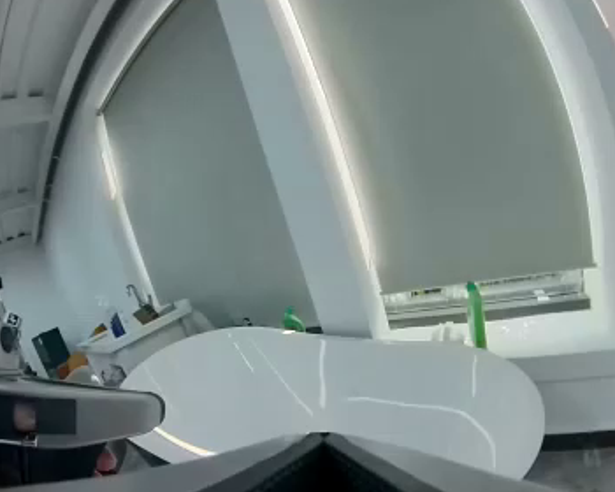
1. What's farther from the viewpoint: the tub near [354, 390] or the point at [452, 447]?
the tub near [354, 390]
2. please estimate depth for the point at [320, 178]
879 mm
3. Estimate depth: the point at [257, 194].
1233 mm
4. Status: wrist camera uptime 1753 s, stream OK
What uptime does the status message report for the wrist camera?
1753 s
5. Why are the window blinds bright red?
The blinds aren't red; they are a plain grey-green.
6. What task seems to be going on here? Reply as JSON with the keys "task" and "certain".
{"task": "possibly cleaning the white tub or the bathroom area", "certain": false}
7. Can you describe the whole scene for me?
A glossy white rounded tub or basin fills the lower middle of a bright room, with tall windows behind it covered by grey-green blinds. Green bottles stand near its far edge, and a white sink with a tap and some clutter is off to the left. Part of the device carrying the camera shows along the bottom edge, and the view is tilted and curved by a wide lens.
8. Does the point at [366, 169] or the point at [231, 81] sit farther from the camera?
the point at [231, 81]
